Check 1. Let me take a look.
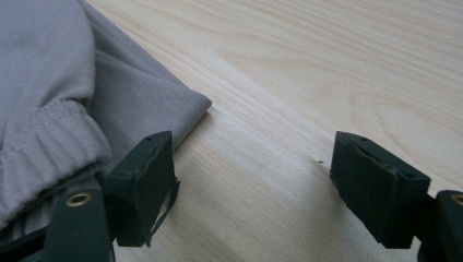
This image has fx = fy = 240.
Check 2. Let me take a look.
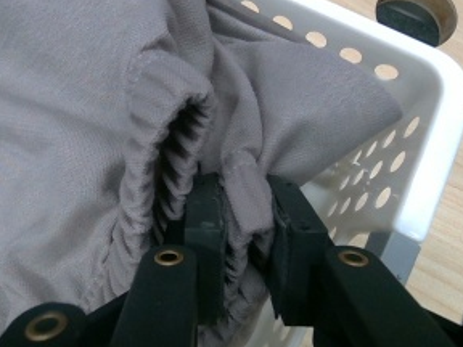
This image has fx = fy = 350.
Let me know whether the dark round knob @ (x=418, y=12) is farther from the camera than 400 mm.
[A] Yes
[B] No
B
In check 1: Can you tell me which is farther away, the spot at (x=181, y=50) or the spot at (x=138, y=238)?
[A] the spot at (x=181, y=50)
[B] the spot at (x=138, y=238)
A
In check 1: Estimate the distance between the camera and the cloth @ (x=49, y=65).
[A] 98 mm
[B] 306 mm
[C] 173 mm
A
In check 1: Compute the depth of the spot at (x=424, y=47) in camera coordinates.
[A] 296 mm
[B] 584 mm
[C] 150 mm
C
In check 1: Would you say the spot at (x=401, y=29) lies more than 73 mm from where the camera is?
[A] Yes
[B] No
A
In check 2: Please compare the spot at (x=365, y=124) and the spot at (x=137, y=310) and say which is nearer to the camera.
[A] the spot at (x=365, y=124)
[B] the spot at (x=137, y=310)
B
